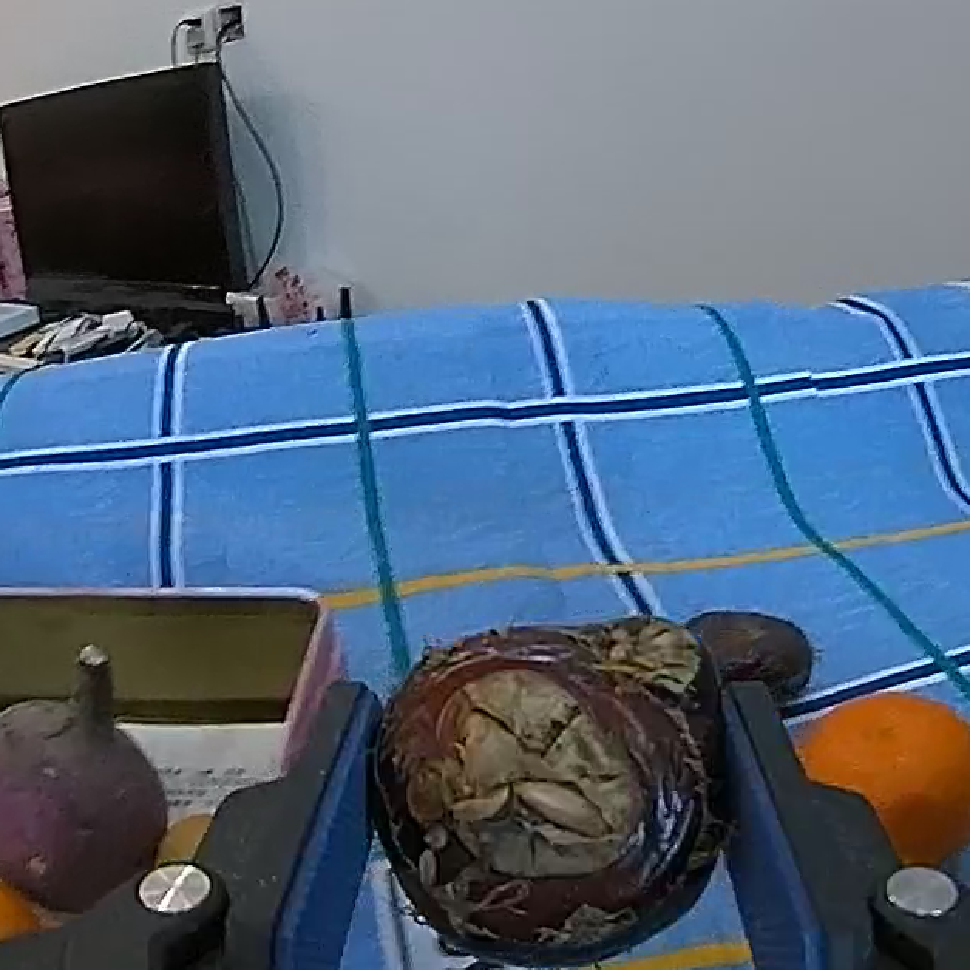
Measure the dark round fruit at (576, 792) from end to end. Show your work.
Real size ~ 4.0 cm
Endpoints: (372, 809), (722, 781)
Size in the image = sqrt((722 - 372)**2 + (809 - 781)**2) = 351 px
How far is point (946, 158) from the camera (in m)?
1.174
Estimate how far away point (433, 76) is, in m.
1.499
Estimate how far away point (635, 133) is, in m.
1.378
